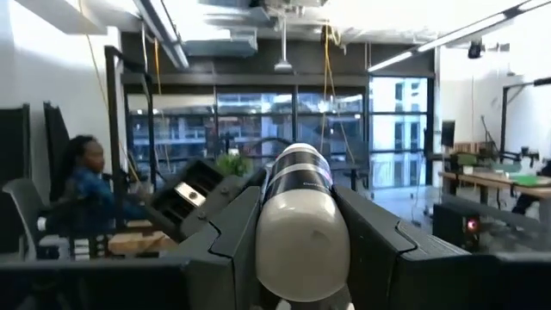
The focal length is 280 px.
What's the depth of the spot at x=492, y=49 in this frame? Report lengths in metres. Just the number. 4.305
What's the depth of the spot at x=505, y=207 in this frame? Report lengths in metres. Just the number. 2.931
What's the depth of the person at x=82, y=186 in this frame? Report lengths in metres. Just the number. 1.676
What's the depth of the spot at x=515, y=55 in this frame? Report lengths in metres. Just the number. 4.030
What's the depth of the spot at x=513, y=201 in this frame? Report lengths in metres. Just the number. 2.857
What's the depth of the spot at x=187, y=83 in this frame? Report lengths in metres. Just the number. 4.571
